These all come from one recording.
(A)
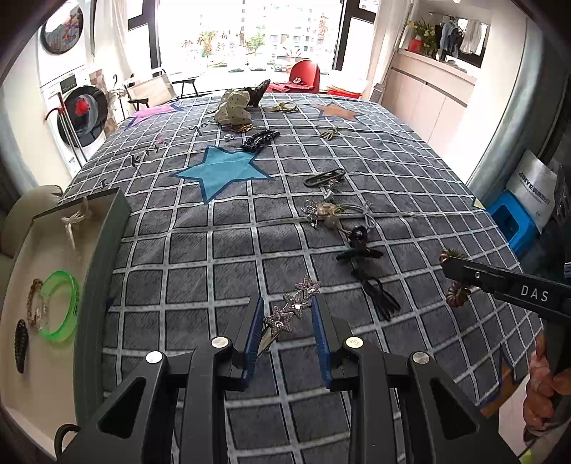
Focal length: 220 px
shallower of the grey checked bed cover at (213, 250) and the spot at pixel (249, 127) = the grey checked bed cover at (213, 250)
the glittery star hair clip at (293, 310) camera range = 0.127 m
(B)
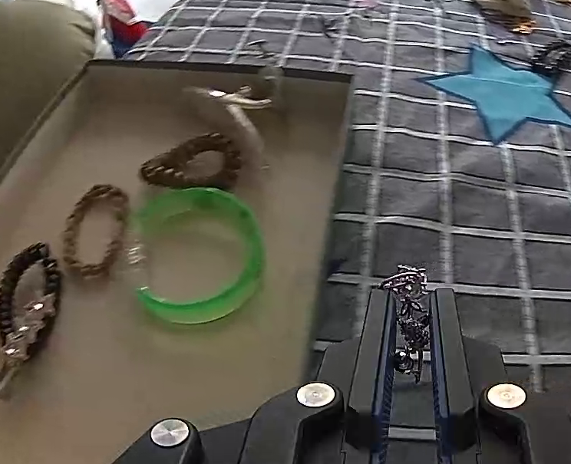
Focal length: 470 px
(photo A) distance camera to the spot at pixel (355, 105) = 0.505 m
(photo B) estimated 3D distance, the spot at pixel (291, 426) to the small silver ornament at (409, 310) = 0.060 m
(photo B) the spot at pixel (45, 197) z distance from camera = 0.280 m
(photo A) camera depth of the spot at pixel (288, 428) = 0.109 m
